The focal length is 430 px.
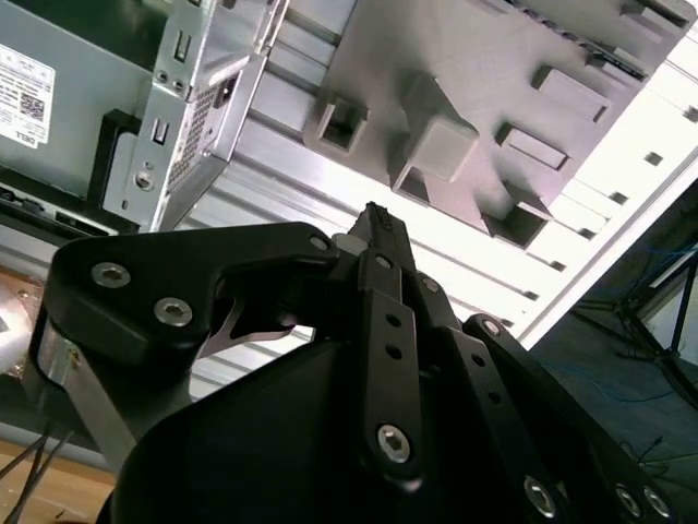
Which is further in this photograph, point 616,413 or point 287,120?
point 616,413

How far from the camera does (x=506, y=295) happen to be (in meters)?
0.432

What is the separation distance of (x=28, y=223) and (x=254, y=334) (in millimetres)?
178

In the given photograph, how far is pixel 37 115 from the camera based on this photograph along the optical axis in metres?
0.199

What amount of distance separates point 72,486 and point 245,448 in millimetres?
1029

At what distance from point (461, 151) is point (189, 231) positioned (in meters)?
0.154

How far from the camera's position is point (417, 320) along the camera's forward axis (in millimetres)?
116

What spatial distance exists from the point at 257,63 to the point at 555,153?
9.43 inches

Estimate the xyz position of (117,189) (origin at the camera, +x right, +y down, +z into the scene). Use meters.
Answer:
(-0.109, -0.033, 0.203)

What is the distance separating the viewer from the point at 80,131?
20.2 cm

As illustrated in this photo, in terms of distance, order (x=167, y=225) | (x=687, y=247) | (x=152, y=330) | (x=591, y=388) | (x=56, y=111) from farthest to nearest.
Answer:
(x=591, y=388)
(x=687, y=247)
(x=167, y=225)
(x=56, y=111)
(x=152, y=330)

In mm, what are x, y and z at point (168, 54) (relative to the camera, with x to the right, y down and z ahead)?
(-71, -81, 171)

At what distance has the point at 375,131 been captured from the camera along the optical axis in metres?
0.345

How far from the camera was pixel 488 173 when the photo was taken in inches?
14.11

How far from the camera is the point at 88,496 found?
0.854 meters

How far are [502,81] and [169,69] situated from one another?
245mm

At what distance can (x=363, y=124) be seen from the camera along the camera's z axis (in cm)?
30.6

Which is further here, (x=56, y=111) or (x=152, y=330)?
(x=56, y=111)

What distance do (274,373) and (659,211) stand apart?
0.420 m

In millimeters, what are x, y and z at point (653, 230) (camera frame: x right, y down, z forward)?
(897, -81, 1253)

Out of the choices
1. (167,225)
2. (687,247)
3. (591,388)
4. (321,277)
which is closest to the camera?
(321,277)

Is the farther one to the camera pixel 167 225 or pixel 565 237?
pixel 565 237

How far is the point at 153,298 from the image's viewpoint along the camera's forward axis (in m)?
0.076
